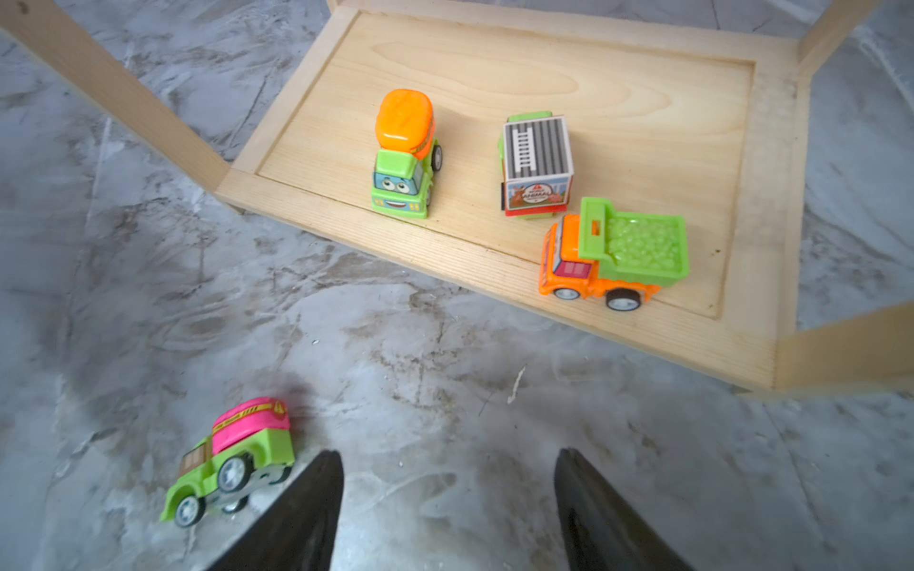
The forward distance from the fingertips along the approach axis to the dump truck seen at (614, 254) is 0.048 meters.
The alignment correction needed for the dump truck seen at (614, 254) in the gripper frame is 0.060 meters right and 0.044 meters up.
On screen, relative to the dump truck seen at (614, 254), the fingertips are lower.
